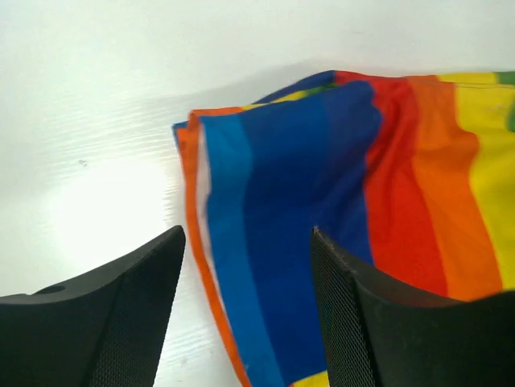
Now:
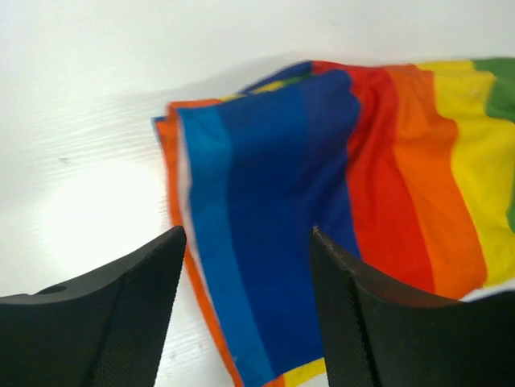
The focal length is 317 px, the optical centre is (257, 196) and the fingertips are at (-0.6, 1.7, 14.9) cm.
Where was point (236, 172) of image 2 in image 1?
[256, 182]
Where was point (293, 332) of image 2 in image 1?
[304, 342]
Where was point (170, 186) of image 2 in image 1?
[187, 193]
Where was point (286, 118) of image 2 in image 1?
[308, 128]
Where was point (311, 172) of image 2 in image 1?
[328, 182]
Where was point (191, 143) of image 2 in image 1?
[212, 151]
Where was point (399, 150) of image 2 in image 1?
[418, 163]
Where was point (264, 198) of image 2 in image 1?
[280, 207]
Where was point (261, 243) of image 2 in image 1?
[275, 251]
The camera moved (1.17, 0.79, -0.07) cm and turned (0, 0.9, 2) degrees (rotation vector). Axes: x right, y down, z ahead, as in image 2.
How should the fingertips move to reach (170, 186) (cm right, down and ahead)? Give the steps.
Same point in image 1: (187, 193)
Lens distortion: small
With the camera's turn undone = (187, 193) rotated by (0, -0.9, -2) degrees = (182, 196)
Disparity in x = 182 - 170 = 12 px
Pixels from centre = 182 - 257 = -75 px
Depth = (focal length * move right - pixels from centre * move ahead) / disparity = (317 * 1.17 - (-75) * (-0.07)) / 12 = (370.89 - 5.25) / 12 = 365.64 / 12 = 30.5 cm
Right of the camera = (x - centre x) * depth / focal length = (170 - 257) * 30.5 / 317 = -8.4 cm
Down from the camera = (y - centre y) * depth / focal length = (186 - 196) * 30.5 / 317 = -1.0 cm
From the fingertips = (right, down, depth) - fingertips = (-8.4, -1.0, 30.5) - (-0.6, 1.7, 14.9) = (-7.8, -2.7, 15.6) cm
Is that point where the fingertips would close? no
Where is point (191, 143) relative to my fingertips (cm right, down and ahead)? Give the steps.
Same point in image 1: (212, 151)
Lens distortion: small
With the camera's turn undone = (212, 151) rotated by (0, -0.9, -2) degrees = (205, 153)
Disparity in x = 205 - 191 = 14 px
Pixels from centre = 205 - 257 = -52 px
Depth = (focal length * move right - pixels from centre * move ahead) / disparity = (317 * 1.17 - (-52) * (-0.07)) / 14 = (370.89 - 3.64) / 14 = 367.25 / 14 = 26.2 cm
Right of the camera = (x - centre x) * depth / focal length = (191 - 257) * 26.2 / 317 = -5.5 cm
Down from the camera = (y - centre y) * depth / focal length = (143 - 196) * 26.2 / 317 = -4.4 cm
From the fingertips = (right, down, depth) - fingertips = (-5.5, -4.4, 26.2) - (-0.6, 1.7, 14.9) = (-4.9, -6.1, 11.3) cm
Is that point where the fingertips would close? no
